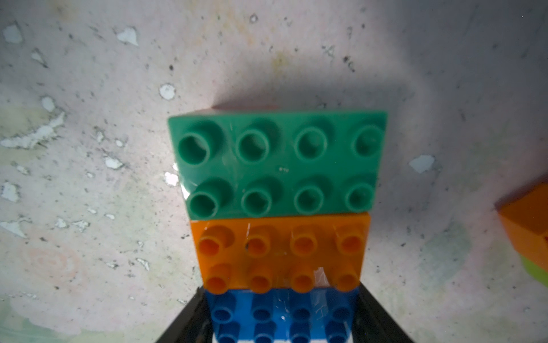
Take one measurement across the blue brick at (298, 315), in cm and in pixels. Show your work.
Actual span ≈ 5.9 cm
Endpoints: (210, 315), (354, 315)
Span in the image = 354 - 210 = 144 px
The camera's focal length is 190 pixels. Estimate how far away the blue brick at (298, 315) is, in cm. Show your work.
Depth = focal length × actual span / span in the image = 190 × 5.9 / 144 = 7.8 cm
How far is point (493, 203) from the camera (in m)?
0.103
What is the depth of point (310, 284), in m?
0.071
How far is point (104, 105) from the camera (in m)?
0.087
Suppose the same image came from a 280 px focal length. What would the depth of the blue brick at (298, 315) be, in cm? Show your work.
Depth = focal length × actual span / span in the image = 280 × 5.9 / 144 = 11.5 cm
